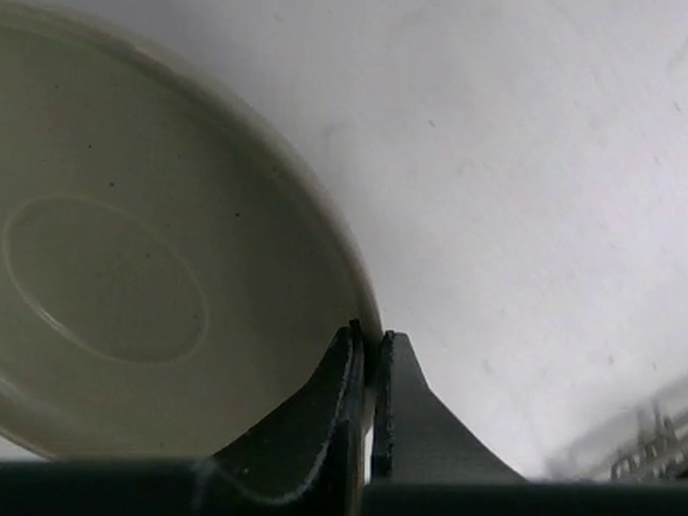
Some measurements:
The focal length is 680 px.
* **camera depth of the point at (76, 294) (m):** 0.159
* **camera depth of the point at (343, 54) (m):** 0.195
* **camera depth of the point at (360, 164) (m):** 0.217
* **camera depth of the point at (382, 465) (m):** 0.078
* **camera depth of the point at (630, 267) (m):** 0.292
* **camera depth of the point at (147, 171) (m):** 0.134
